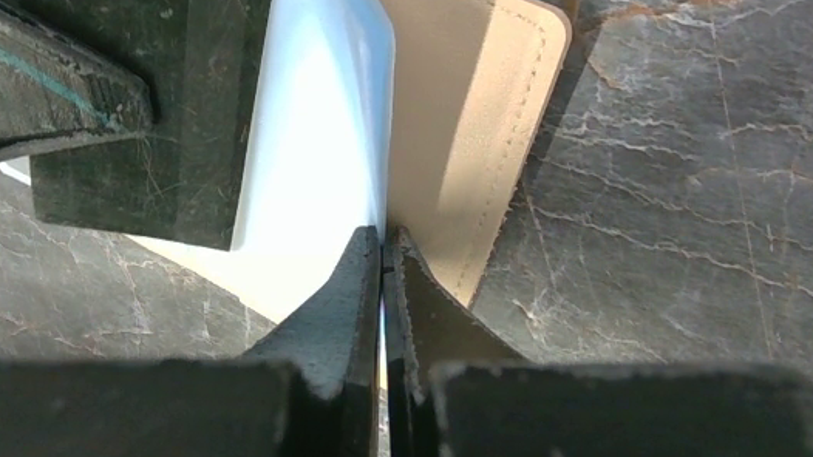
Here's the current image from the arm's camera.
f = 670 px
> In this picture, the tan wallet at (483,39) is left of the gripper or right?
right
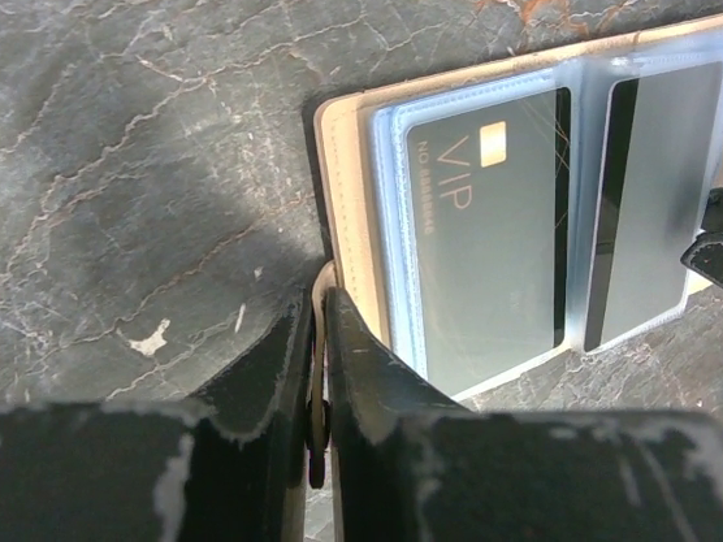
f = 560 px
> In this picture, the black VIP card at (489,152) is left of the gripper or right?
right
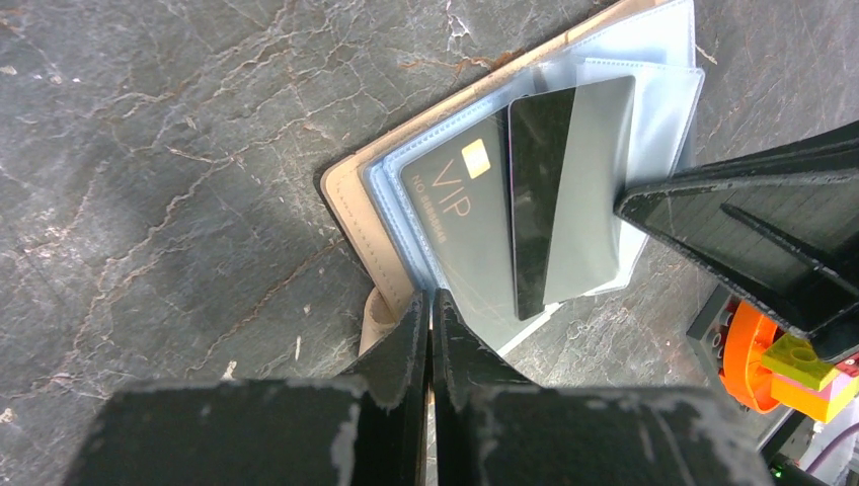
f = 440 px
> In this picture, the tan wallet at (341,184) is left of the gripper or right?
left
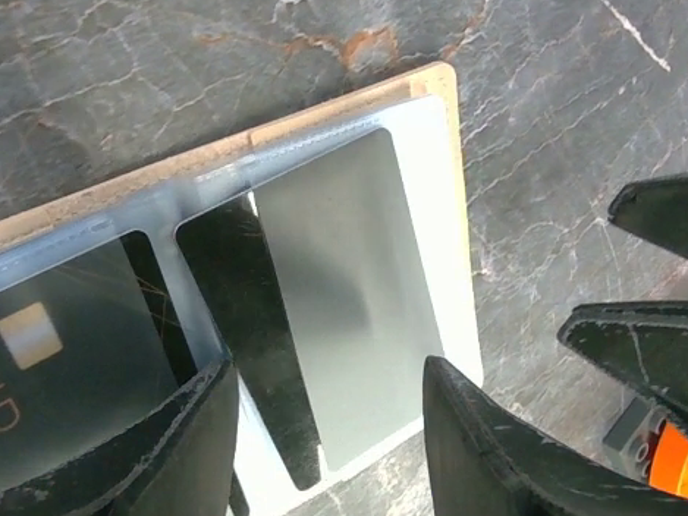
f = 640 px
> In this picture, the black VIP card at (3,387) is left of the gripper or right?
left
